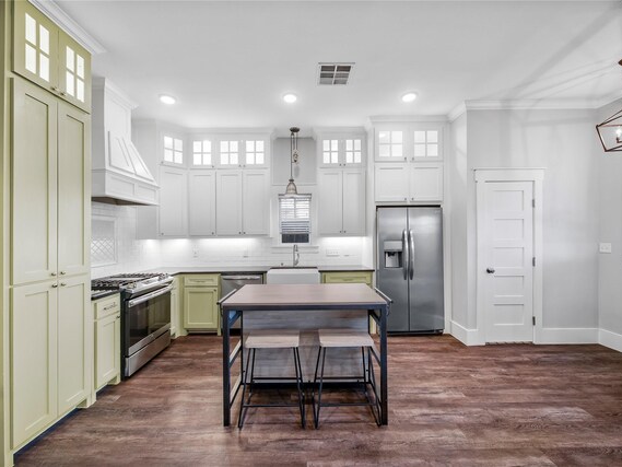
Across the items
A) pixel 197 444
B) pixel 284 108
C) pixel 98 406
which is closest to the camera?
pixel 197 444

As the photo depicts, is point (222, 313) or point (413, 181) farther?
point (413, 181)

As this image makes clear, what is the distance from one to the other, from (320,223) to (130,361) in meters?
2.92

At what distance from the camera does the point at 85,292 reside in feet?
8.27

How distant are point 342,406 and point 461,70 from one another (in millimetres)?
3256

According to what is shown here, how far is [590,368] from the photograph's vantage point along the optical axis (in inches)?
133

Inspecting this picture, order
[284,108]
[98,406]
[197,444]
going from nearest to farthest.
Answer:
[197,444]
[98,406]
[284,108]

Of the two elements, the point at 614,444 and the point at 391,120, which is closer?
the point at 614,444

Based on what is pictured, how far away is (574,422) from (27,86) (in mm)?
4376

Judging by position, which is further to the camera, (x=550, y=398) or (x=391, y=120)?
(x=391, y=120)

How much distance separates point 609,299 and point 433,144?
2.78m

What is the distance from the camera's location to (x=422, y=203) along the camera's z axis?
14.8ft

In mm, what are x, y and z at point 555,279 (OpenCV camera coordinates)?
(3011, 566, 4090)

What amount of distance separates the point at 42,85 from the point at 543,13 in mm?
3536

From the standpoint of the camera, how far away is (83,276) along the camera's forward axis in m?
2.48

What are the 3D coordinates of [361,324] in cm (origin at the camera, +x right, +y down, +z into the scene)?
(43, 79, 285)

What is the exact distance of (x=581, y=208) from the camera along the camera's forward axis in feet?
13.4

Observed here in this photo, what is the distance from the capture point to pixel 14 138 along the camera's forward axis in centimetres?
191

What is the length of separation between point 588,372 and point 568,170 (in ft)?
7.64

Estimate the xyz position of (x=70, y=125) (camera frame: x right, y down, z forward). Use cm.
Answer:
(-176, -79, 236)

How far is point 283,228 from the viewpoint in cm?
521

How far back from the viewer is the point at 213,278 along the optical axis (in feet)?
14.7

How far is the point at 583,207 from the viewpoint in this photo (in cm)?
407
